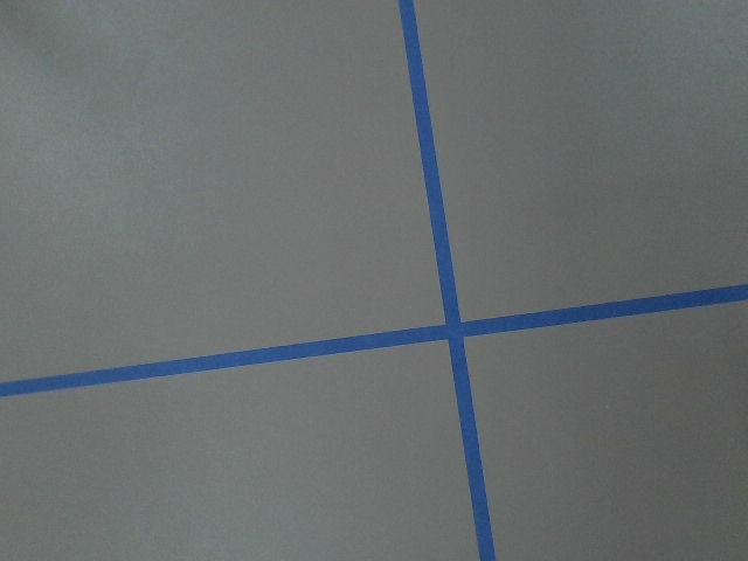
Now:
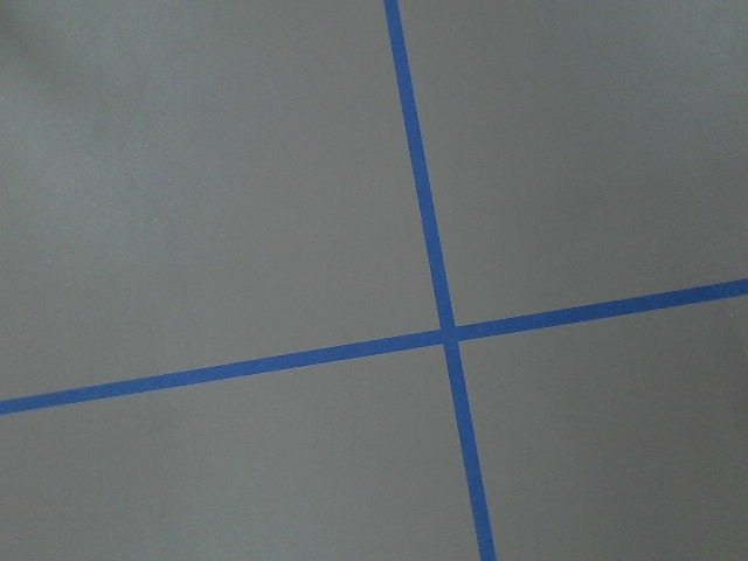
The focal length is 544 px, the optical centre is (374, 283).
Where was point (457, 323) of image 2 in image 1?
[463, 318]
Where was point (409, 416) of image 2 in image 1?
[411, 412]
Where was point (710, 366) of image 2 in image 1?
[716, 369]
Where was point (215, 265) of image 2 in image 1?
[215, 252]
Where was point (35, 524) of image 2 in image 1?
[20, 513]
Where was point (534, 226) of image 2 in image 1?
[545, 221]
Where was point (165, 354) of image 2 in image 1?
[160, 342]
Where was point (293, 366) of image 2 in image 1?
[293, 358]
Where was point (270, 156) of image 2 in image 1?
[275, 140]
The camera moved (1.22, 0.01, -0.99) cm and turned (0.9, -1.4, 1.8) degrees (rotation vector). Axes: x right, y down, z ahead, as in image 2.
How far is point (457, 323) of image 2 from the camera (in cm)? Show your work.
Same point in image 1: (463, 318)
Lens distortion: small
Corrected for the turn = (463, 318) rotated by (-0.9, 1.4, -1.8) degrees = (478, 324)
Disparity in x = 478 - 457 = 21 px
Pixels from centre = 478 - 374 = 104 px
Depth = (focal length × move right - pixels from centre × move ahead) / disparity = (544 × 1.22 - 104 × (-0.99)) / 21 = (663.68 - (-102.96)) / 21 = 766.64 / 21 = 36.5 cm
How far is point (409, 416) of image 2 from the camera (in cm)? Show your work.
Same point in image 1: (411, 412)
Lens distortion: small
Corrected for the turn = (411, 412) rotated by (-0.9, 1.4, -1.8) degrees = (429, 420)
Disparity in x = 429 - 409 = 20 px
Pixels from centre = 429 - 374 = 55 px
Depth = (focal length × move right - pixels from centre × move ahead) / disparity = (544 × 1.22 - 55 × (-0.99)) / 20 = (663.68 - (-54.45)) / 20 = 718.13 / 20 = 35.9 cm
